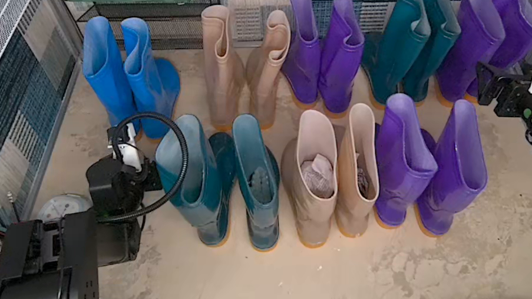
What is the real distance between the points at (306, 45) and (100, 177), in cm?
43.6
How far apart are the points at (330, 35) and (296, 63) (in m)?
0.095
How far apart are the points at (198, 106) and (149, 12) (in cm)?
30.5
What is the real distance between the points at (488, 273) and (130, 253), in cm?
65.1
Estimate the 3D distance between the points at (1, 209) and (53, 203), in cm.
13.1
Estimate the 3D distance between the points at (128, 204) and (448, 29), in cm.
68.9
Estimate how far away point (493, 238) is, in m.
0.889
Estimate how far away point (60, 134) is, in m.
1.060
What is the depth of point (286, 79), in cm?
112.8
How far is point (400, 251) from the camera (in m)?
0.878
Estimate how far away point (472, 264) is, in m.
0.855
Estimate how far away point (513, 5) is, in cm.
94.7
